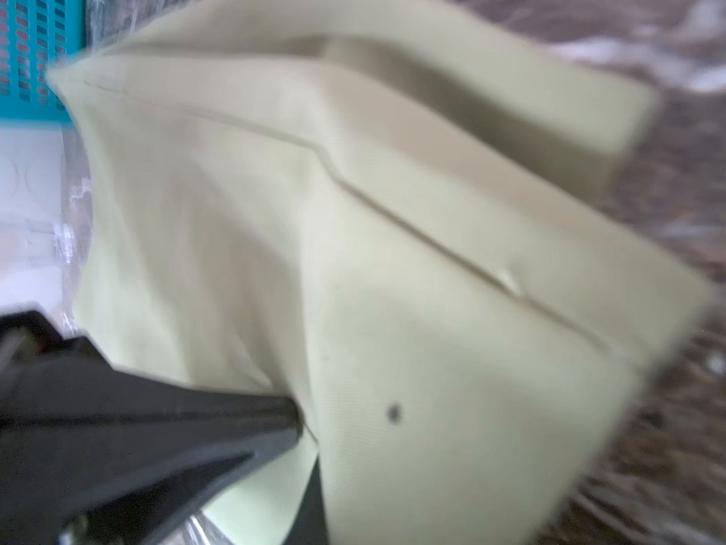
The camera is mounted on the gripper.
[request] Quick one: depth of point 154,407? Use mm. Digits only.
[reply] 93
[request] How far from the camera would you say point 527,42 is? Use mm. Digits only.
[reply] 66
[request] Camera-to-point 82,464 range? Use mm. Digits only.
[reply] 78
[request] Which is closest to the camera between point 36,245 and point 135,469?
[reply] point 135,469
[request] Which is closer to the camera if you compare point 277,141 and point 101,40?
[reply] point 277,141
[request] What is the direct line distance between point 135,469 and point 82,464? Use mm. Digits only.
[reply] 12
